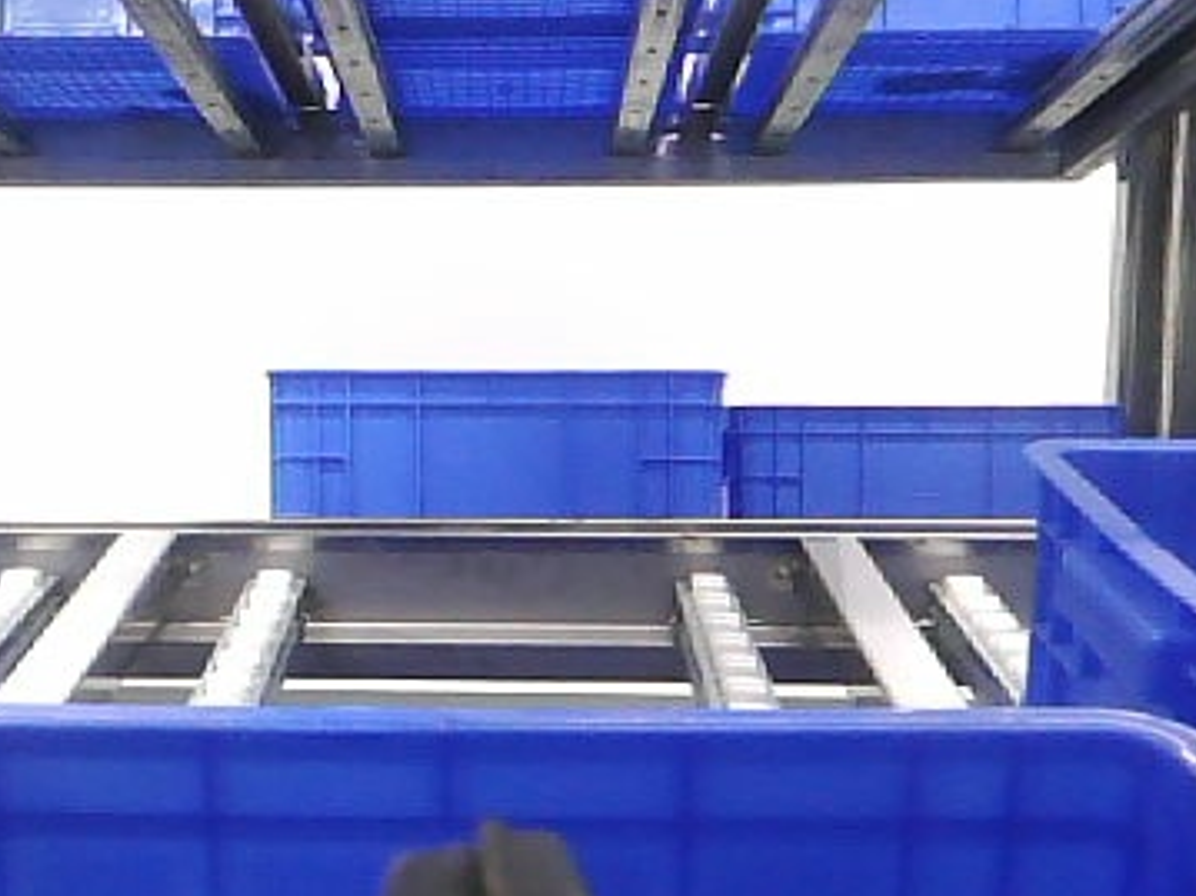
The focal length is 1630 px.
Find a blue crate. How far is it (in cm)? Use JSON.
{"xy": [368, 441], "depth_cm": 133.3}
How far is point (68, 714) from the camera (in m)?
0.47
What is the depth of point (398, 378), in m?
1.32
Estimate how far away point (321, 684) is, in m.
1.09
